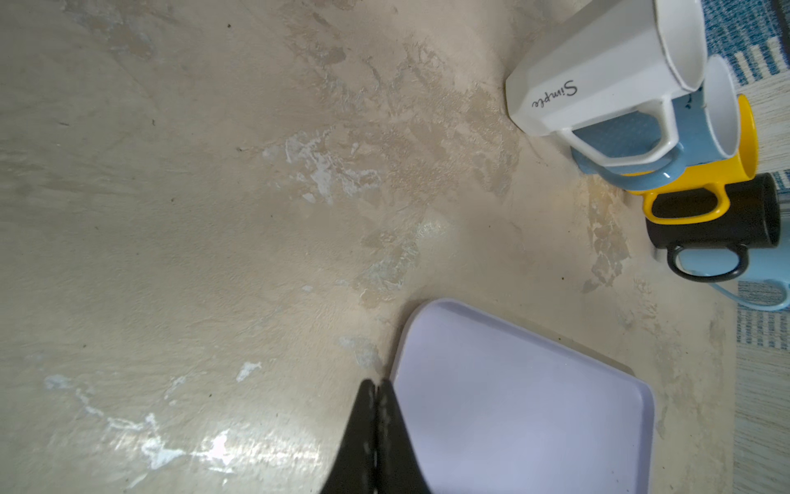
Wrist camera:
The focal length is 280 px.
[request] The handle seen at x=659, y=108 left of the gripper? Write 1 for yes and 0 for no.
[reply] 0
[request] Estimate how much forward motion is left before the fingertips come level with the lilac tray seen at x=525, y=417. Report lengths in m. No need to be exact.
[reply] 0.09
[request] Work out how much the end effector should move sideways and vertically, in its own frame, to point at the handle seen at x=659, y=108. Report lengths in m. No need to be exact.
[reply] 0.18 right; 0.08 up
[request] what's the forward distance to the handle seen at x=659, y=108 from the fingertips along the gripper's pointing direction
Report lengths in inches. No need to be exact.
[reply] 5
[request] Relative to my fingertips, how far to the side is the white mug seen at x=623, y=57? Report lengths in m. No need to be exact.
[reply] 0.15 right
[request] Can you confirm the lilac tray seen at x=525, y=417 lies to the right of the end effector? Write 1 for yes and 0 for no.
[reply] 1
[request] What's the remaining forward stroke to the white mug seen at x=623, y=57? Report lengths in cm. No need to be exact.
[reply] 14
